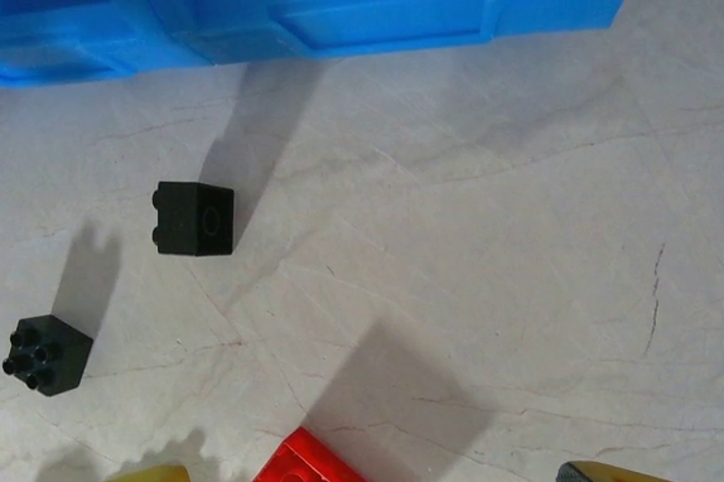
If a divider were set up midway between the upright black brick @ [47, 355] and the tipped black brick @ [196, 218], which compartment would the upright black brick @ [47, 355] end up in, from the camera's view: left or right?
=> left
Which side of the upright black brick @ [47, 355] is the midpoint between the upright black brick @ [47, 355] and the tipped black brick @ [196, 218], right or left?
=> right
